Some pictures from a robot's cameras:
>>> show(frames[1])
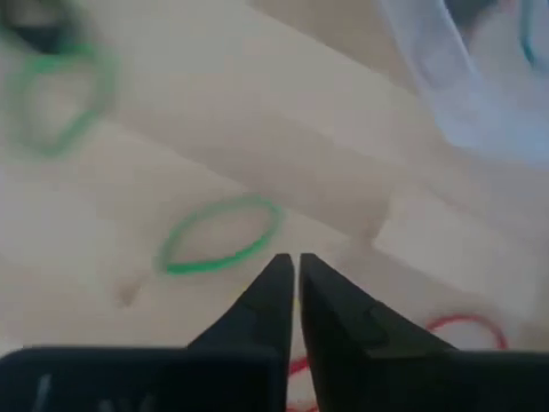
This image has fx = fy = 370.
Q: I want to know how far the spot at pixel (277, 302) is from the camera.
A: 0.071 metres.
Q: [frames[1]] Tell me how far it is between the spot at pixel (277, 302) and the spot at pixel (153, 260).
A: 0.163 metres.
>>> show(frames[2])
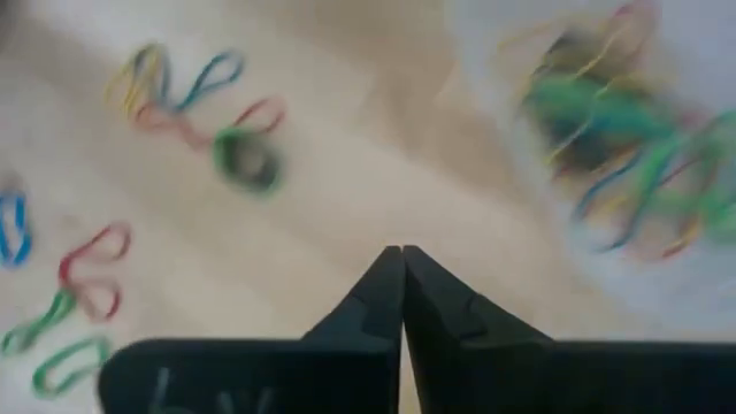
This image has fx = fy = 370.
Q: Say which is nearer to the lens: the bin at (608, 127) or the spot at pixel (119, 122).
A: The bin at (608, 127).
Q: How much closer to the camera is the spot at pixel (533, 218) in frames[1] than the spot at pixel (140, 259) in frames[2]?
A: 0.076 metres.
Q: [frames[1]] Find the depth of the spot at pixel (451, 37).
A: 0.212 metres.
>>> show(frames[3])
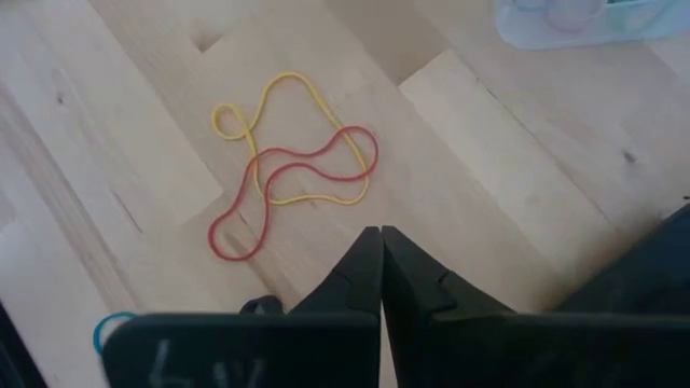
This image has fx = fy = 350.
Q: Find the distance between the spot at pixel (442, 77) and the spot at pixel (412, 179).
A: 0.074 metres.
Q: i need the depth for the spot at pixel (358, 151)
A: 0.241 metres.
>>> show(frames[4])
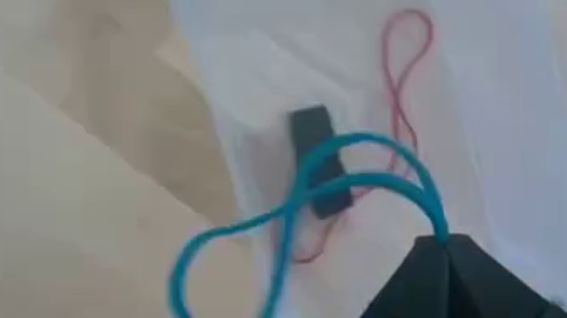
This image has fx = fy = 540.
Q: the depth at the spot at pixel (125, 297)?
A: 0.268 metres.
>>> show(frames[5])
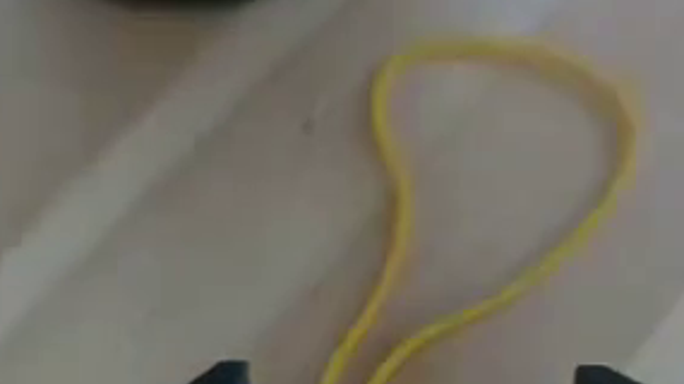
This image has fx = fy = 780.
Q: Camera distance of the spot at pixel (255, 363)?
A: 0.129 metres.
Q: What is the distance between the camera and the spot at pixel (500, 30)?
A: 0.151 metres.
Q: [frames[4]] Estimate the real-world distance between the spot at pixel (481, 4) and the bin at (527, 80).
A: 0.049 metres.
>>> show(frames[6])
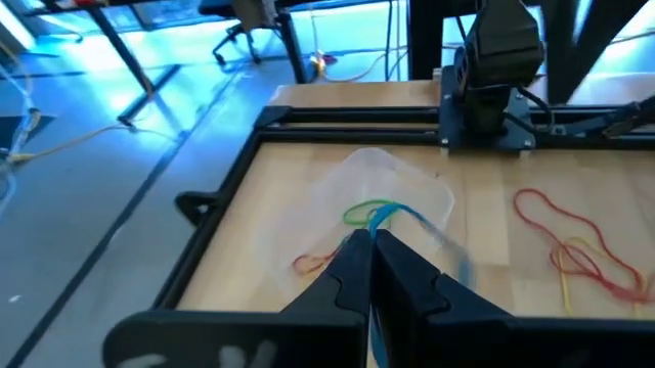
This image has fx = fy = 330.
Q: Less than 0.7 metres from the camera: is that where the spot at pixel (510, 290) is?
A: Yes.
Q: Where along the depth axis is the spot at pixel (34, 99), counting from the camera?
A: 3.144 metres.
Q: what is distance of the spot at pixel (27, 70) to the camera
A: 3.702 metres.
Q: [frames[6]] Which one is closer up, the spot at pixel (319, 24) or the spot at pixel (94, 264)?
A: The spot at pixel (94, 264).
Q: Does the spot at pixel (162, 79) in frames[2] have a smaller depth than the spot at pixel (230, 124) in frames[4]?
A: No.
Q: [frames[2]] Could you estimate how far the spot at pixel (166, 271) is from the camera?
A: 0.302 metres.
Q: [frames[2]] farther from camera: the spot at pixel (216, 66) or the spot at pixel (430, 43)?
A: The spot at pixel (216, 66).
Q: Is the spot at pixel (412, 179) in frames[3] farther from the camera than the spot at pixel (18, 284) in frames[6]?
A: No.
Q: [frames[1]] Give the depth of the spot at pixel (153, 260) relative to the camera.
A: 0.216 metres.
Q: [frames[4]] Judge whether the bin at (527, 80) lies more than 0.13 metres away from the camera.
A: Yes.
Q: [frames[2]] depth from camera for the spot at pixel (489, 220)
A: 0.243 metres.
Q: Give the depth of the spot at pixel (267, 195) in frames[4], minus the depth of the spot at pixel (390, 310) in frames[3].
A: 0.186 metres.
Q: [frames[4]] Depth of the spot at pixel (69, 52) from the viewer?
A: 0.265 metres.
